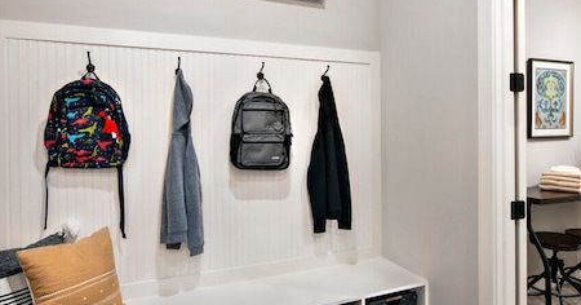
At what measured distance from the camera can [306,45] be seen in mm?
2443

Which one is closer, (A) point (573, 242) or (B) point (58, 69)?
(B) point (58, 69)

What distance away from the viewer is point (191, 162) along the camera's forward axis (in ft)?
7.01

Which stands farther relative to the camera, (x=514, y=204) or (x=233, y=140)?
(x=233, y=140)

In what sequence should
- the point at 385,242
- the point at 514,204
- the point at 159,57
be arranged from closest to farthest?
the point at 514,204 → the point at 159,57 → the point at 385,242

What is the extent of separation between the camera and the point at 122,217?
2.07m

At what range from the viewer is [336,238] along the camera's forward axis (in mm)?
2557

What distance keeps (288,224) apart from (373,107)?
3.33 feet

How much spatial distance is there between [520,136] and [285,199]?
4.57 ft

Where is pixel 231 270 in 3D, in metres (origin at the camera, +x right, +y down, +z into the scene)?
(-0.35, 0.72, 2.30)

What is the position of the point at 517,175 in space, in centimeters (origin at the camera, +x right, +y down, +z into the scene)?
(113, 11, 181)

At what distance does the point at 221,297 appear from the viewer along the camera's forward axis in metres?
2.10

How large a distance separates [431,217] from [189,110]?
153cm

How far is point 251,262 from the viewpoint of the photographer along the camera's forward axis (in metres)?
2.35

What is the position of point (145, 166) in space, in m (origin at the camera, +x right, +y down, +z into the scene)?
(-0.81, 0.07, 2.14)

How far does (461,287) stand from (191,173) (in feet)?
5.19

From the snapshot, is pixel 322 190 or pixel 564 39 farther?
pixel 564 39

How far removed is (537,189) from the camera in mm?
2959

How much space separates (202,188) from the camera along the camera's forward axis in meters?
2.24

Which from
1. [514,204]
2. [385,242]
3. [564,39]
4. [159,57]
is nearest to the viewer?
[514,204]

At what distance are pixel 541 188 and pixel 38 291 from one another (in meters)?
3.39

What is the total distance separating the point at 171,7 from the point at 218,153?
0.89 metres

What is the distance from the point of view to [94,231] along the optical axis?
6.75 ft
